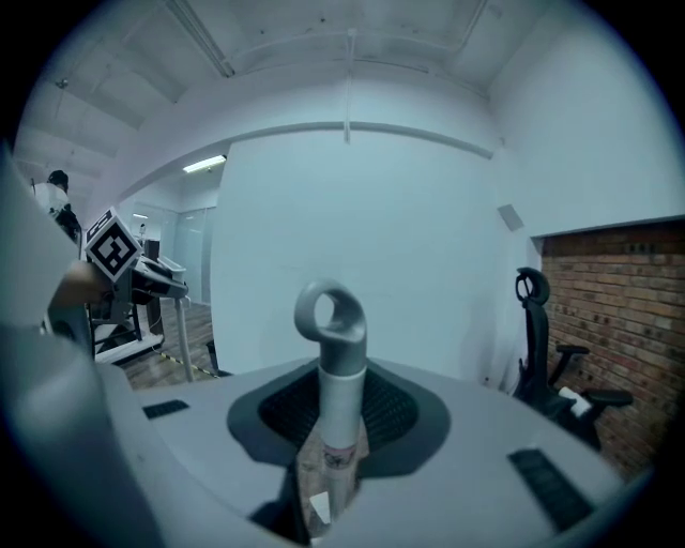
Input: Pixel (203, 302) — depth?
a: 298 centimetres
b: 1120 centimetres
c: 2174 centimetres
d: 577 centimetres
Output: a
Input: depth of pixel (195, 323)
a: 68 centimetres
b: 383 centimetres
c: 215 centimetres
d: 121 centimetres
Output: c
Input: Please tell me the depth of pixel (223, 202) as seen from the camera.
a: 102 centimetres
b: 68 centimetres
Output: a
Input: Depth estimate for pixel (491, 301), please.
a: 14 centimetres
b: 51 centimetres
c: 27 centimetres
d: 96 centimetres
Output: d
Input: distance from camera to pixel (426, 250)?
a: 97 centimetres
b: 206 centimetres
Output: a
Input: I want to know how far pixel (472, 314) is from the camera.
a: 98 centimetres
b: 46 centimetres
Output: a
